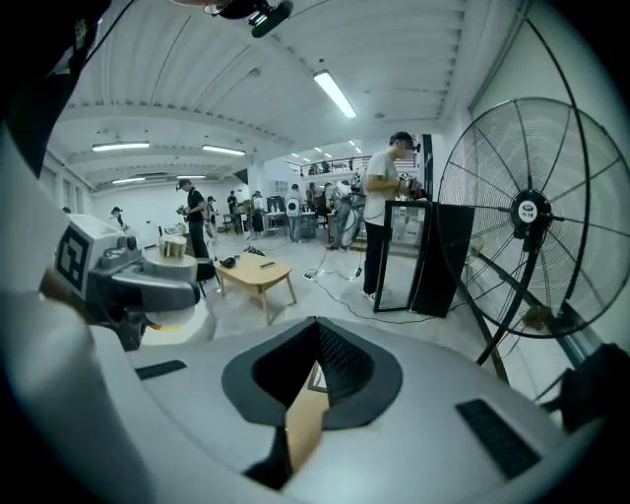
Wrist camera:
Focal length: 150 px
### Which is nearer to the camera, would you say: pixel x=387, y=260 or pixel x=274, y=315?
pixel x=387, y=260

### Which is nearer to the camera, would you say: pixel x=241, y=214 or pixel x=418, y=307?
pixel x=418, y=307

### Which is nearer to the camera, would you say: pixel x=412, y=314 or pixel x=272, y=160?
pixel x=412, y=314

